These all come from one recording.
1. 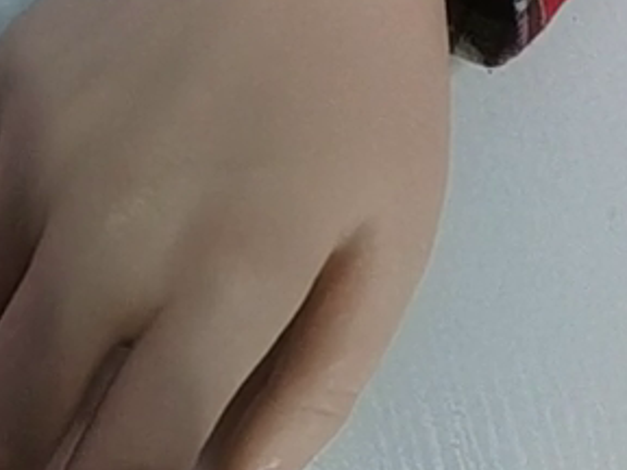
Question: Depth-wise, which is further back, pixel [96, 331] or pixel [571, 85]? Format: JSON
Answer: {"answer": "pixel [571, 85]"}

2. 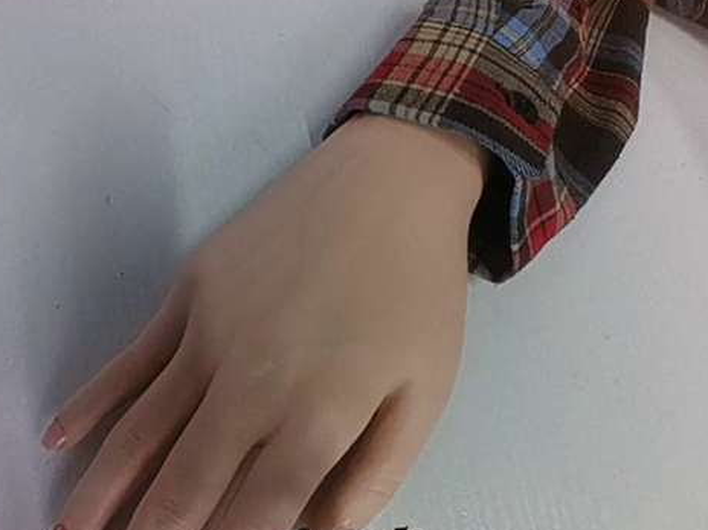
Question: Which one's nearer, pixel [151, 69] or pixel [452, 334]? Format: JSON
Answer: {"answer": "pixel [452, 334]"}

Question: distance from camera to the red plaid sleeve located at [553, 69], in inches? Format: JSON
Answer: {"answer_in": 7.2}

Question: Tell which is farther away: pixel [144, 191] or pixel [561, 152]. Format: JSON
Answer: {"answer": "pixel [561, 152]"}

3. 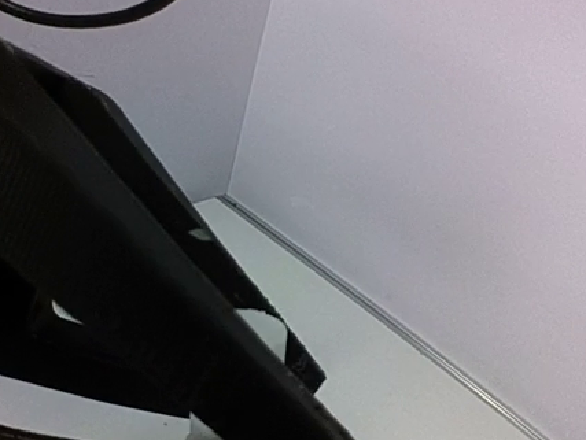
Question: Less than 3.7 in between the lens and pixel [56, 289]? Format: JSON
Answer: {"answer": true}

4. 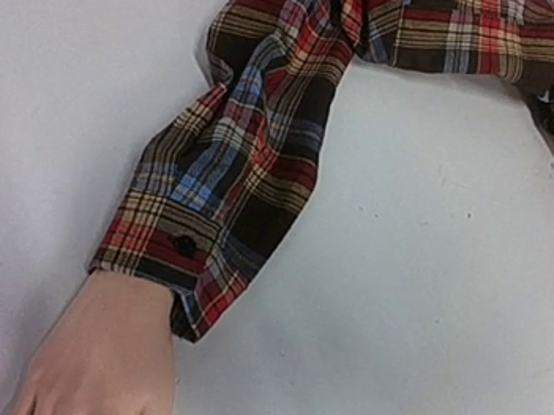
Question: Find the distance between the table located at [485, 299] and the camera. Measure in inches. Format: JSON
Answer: {"answer_in": 15.3}

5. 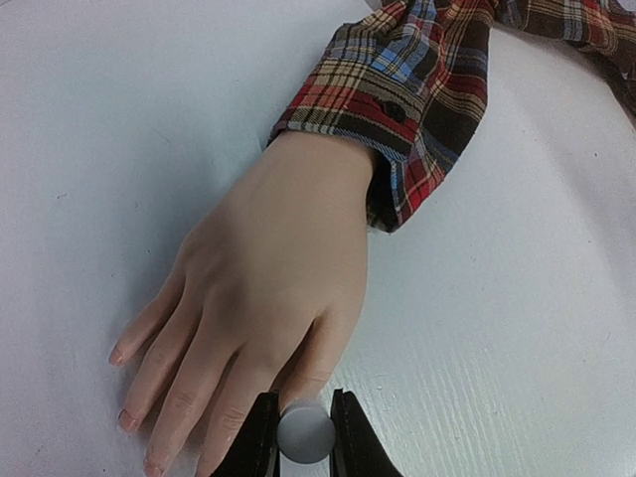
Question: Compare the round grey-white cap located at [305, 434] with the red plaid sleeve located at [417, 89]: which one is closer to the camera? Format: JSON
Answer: {"answer": "round grey-white cap"}

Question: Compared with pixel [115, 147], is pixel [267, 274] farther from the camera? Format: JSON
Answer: {"answer": false}

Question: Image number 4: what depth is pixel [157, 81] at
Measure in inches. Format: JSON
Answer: {"answer_in": 16.1}

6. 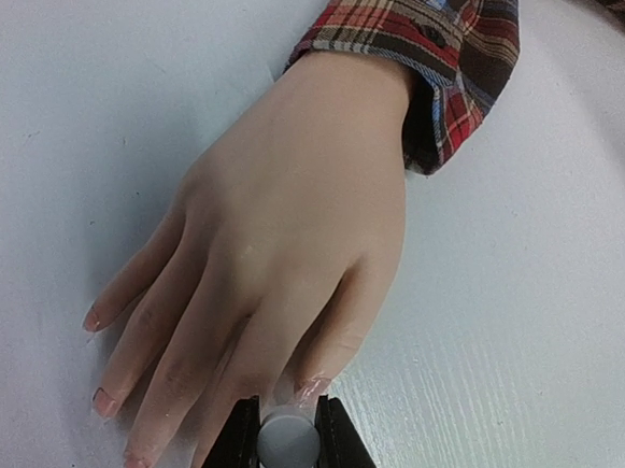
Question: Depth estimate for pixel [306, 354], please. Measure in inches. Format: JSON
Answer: {"answer_in": 5.0}

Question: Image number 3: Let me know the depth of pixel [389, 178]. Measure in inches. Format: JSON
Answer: {"answer_in": 28.2}

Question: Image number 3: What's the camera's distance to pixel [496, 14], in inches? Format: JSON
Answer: {"answer_in": 21.7}

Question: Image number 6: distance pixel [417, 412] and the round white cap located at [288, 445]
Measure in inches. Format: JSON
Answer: {"answer_in": 3.5}

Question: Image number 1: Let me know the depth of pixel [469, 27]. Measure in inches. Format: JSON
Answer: {"answer_in": 6.1}

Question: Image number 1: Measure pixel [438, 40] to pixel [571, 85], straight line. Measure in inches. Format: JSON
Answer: {"answer_in": 2.3}

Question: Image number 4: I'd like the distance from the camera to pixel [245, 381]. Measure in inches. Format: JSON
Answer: {"answer_in": 12.8}

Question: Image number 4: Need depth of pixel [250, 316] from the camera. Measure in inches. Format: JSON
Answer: {"answer_in": 13.6}

